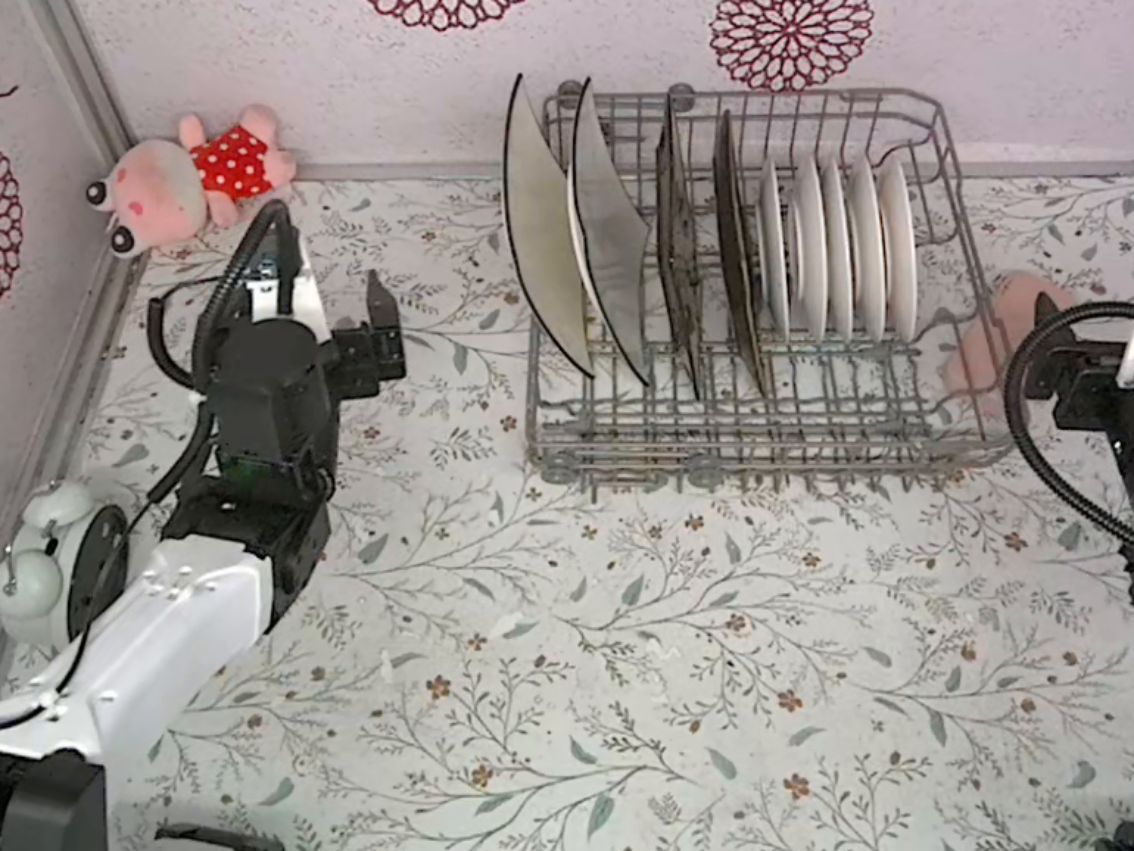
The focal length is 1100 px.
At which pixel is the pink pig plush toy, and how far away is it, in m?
(159, 196), 1.121 m
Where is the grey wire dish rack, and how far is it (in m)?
(706, 309), 1.097 m
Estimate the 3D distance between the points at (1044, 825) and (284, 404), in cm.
63.2
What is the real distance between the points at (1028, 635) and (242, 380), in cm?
66.1
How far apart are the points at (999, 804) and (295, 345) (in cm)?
61.8
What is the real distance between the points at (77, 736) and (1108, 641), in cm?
77.7
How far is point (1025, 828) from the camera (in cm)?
80.9
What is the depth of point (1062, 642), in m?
0.898
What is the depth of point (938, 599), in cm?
92.2
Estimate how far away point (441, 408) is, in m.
1.042
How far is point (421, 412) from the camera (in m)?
1.042
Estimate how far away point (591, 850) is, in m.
0.800
